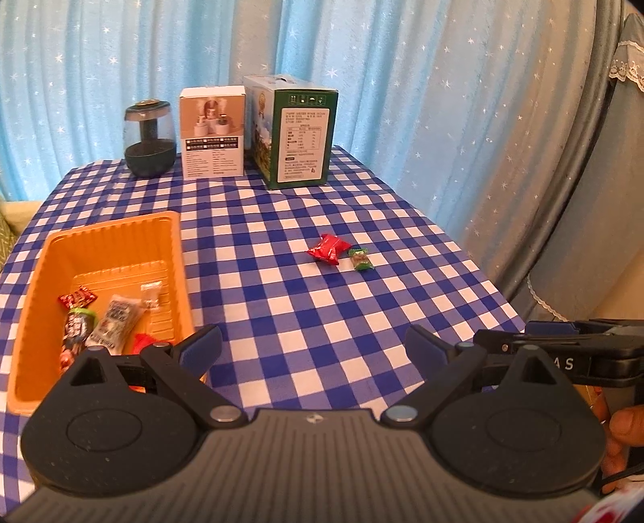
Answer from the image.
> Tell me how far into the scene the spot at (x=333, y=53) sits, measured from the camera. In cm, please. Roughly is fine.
69
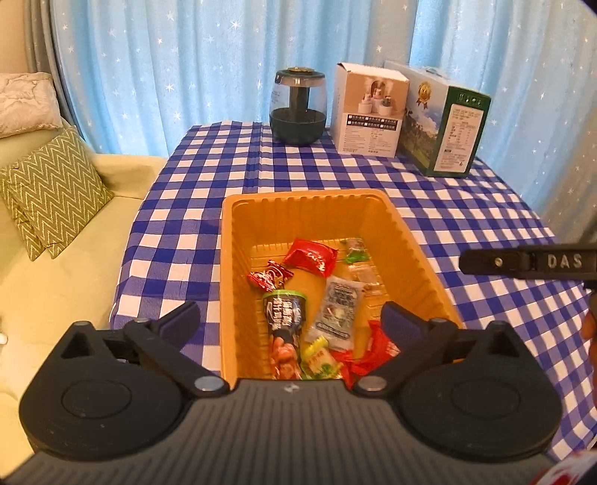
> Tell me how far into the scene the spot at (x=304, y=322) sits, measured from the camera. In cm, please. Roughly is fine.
28
